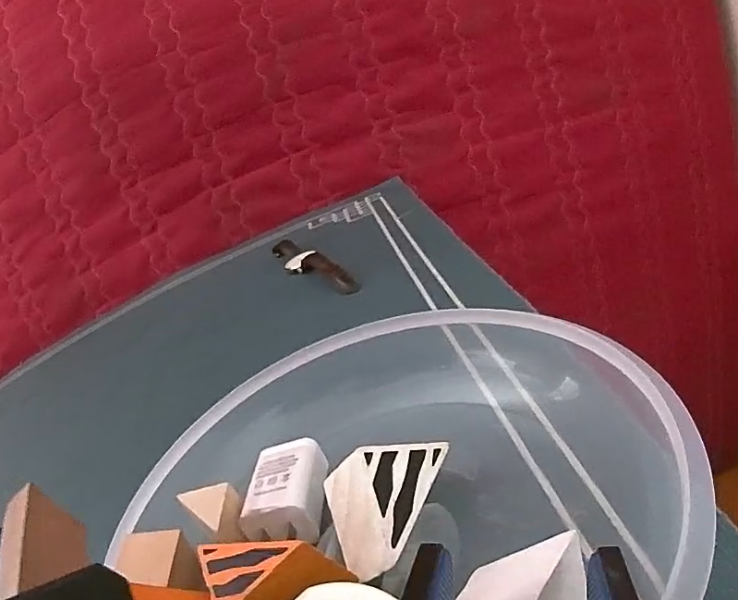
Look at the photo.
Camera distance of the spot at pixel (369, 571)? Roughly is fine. 17 cm.
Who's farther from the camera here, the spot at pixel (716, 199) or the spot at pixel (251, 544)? The spot at pixel (716, 199).
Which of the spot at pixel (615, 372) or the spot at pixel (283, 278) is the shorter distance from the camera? The spot at pixel (615, 372).
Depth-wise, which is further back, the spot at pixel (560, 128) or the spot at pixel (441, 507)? The spot at pixel (560, 128).
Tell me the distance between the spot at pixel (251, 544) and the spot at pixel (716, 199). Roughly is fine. 79 cm.
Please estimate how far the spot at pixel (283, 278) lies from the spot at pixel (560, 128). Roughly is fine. 39 cm.
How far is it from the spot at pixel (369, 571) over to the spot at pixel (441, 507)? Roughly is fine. 4 cm.
